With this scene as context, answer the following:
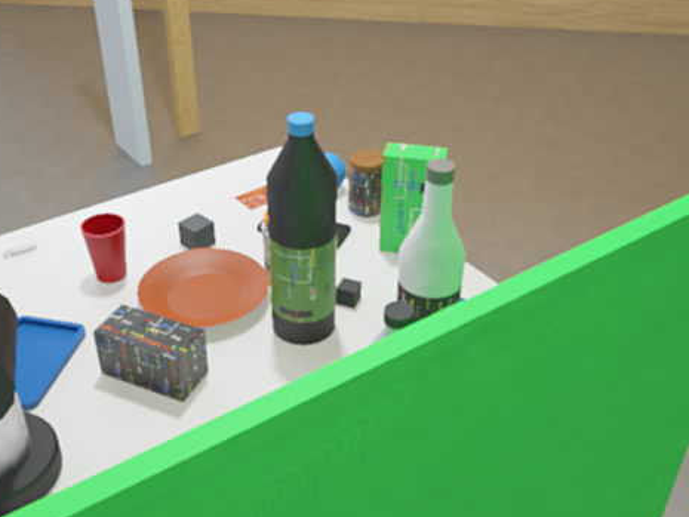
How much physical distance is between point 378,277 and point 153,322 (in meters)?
0.359

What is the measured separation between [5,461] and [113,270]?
389 millimetres

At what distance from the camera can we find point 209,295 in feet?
3.916

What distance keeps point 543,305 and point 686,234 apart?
18.4 centimetres

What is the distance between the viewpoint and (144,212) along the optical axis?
54.34 inches

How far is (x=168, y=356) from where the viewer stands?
98.6 cm

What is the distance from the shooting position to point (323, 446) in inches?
23.06

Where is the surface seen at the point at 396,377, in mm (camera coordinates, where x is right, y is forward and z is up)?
(37, 598, -84)

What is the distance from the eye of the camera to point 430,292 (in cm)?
95.7

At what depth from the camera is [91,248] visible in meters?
1.178

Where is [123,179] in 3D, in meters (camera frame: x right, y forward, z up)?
(-0.767, 2.879, 0.273)

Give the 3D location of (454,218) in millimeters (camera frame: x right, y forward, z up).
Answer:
(352, 2708, 129)

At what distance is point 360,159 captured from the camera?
1337 mm

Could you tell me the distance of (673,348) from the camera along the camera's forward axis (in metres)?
0.874

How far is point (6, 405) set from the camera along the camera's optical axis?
2.633ft
